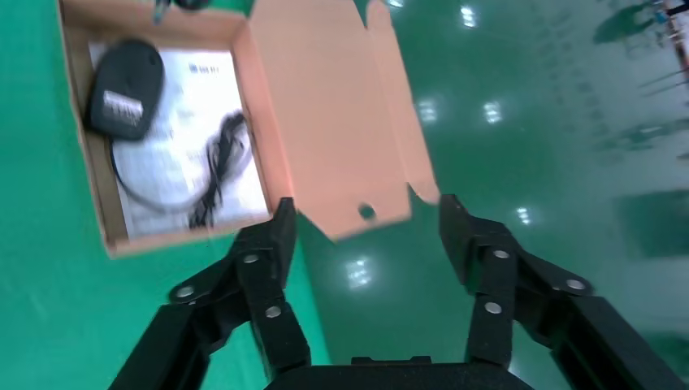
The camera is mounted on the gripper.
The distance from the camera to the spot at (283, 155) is 42.3 centimetres.
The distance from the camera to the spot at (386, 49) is 55.7 centimetres.
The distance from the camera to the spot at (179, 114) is 40.5 centimetres.
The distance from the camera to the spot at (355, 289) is 51.5 centimetres.
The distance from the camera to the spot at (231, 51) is 45.7 centimetres.
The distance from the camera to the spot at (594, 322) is 8.6 centimetres.
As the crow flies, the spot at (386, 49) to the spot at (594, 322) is 54.1 centimetres.
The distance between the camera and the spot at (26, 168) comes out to 31.4 centimetres.
